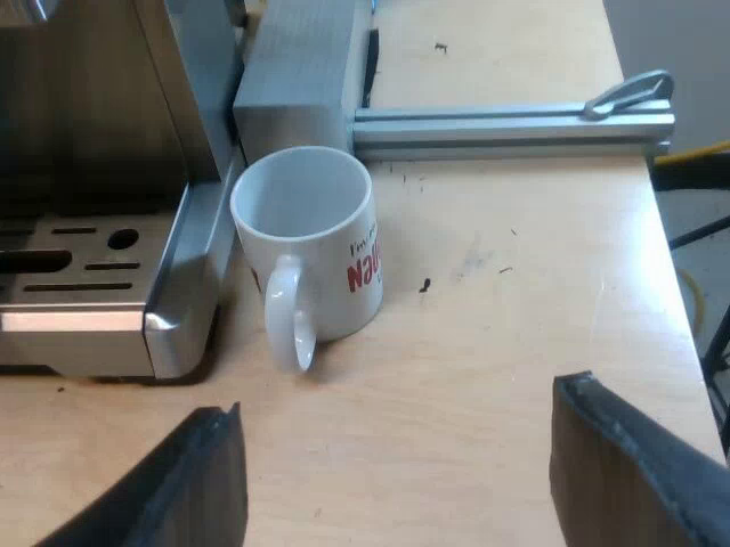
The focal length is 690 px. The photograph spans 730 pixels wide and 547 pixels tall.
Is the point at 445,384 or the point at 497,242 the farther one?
the point at 497,242

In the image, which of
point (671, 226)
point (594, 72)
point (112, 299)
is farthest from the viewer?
point (671, 226)

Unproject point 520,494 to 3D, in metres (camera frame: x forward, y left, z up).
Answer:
(0.366, -0.076, -0.109)

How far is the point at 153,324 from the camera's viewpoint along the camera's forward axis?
393 millimetres

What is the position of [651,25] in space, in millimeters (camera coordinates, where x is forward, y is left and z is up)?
(1244, -489, 461)

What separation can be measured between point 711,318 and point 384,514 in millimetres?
1164

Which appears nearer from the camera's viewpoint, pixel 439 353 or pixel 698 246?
pixel 439 353

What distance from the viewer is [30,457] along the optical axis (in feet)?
1.32

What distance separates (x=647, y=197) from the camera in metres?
0.50

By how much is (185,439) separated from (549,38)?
2.077 feet

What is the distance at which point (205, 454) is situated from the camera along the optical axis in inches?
3.93

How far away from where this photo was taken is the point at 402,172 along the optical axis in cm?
54.3

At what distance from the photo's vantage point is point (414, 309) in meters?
0.45

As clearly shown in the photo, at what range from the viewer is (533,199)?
512mm

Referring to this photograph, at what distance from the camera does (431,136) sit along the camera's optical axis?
530mm

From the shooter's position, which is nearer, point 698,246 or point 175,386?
point 175,386

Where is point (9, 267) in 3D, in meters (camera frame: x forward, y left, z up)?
(0.436, 0.227, 0.012)

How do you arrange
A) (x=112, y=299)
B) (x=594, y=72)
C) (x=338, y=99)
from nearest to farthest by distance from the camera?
(x=112, y=299) < (x=338, y=99) < (x=594, y=72)

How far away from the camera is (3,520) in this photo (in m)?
0.38

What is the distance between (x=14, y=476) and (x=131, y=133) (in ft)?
0.71

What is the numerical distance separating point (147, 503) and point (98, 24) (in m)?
0.38

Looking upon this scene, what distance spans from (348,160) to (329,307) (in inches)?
3.47

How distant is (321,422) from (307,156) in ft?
0.52
